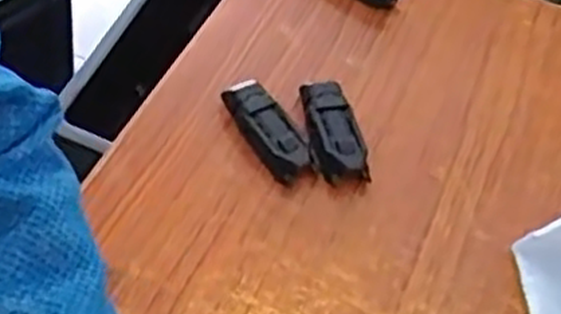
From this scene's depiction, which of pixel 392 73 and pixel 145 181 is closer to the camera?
pixel 145 181

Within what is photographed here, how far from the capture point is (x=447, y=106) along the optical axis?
477 mm

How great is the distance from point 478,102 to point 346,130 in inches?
3.44

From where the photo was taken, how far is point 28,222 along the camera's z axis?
0.30 m

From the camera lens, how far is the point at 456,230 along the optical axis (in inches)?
16.71

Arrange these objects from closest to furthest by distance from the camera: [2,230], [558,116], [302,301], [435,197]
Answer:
[2,230] < [302,301] < [435,197] < [558,116]

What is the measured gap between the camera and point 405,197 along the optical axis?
0.43 meters

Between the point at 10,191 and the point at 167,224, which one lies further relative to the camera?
the point at 167,224

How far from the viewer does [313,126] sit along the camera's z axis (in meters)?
0.45

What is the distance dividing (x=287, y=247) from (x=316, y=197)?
37 mm

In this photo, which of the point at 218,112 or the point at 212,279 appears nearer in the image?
the point at 212,279

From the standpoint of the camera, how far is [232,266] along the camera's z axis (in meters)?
0.39

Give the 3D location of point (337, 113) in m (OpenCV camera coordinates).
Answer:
(0.029, -0.022, 0.442)

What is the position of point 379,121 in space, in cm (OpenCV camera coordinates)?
(5.2, -1.9, 46.5)

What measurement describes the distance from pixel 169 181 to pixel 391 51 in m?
0.17

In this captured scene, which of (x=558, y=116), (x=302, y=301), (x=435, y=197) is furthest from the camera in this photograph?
(x=558, y=116)

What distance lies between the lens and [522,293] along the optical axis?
40.5cm

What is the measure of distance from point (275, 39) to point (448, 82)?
0.329ft

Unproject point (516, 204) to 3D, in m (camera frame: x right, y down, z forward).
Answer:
(0.115, 0.023, 0.442)

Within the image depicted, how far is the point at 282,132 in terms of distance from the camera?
1.413 ft

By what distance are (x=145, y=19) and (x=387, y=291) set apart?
0.71m

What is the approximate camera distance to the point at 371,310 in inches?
15.32

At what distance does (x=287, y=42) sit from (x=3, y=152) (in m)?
0.22
